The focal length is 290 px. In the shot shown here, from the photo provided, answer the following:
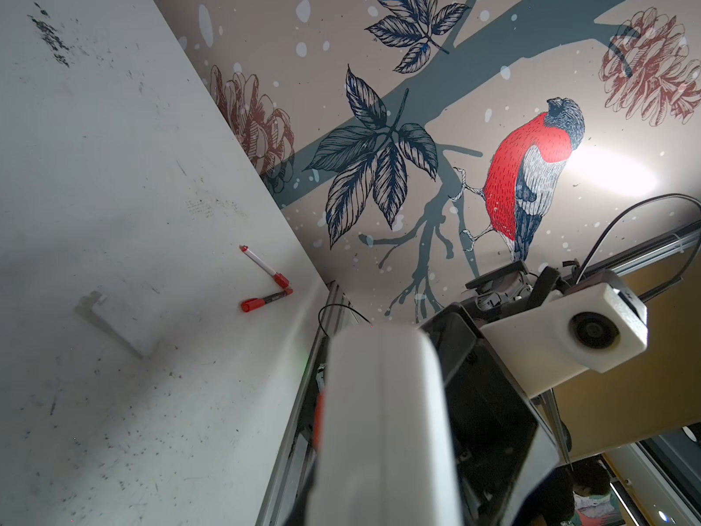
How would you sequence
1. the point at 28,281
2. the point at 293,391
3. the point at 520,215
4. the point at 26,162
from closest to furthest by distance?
1. the point at 28,281
2. the point at 26,162
3. the point at 293,391
4. the point at 520,215

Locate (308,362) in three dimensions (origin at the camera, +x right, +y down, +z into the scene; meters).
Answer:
(-0.070, 0.161, 0.524)

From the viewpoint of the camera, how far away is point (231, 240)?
0.47 meters

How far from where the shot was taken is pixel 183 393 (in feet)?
0.99

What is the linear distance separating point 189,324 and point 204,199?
7.51 inches

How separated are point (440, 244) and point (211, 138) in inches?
20.72

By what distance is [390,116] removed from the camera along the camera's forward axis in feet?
2.05

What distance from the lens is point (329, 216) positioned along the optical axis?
2.398 feet

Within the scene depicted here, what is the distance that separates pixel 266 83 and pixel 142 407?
60.0cm

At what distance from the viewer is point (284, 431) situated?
1.310 ft

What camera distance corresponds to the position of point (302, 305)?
58.4 centimetres

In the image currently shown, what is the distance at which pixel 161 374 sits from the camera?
292mm

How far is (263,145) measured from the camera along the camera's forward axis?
2.260ft

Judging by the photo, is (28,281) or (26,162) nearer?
(28,281)

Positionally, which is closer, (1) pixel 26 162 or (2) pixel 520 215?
(1) pixel 26 162

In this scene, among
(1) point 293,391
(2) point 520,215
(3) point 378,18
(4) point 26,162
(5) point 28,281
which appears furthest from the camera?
(2) point 520,215

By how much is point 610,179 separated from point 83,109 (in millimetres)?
910

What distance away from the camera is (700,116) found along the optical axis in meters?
0.54

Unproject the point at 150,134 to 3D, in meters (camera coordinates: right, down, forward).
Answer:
(-0.260, -0.158, 0.409)

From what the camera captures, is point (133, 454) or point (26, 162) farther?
point (26, 162)

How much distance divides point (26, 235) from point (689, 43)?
99.4cm

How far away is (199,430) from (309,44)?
64.1 cm

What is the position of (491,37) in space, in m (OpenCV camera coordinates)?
(0.275, -0.411, 0.544)
